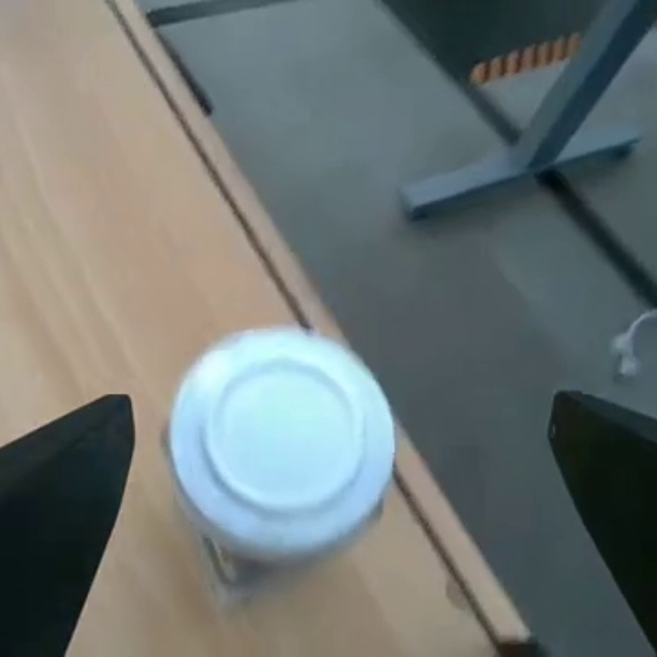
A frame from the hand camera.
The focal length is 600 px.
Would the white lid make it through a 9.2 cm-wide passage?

yes

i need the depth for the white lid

11.7 cm

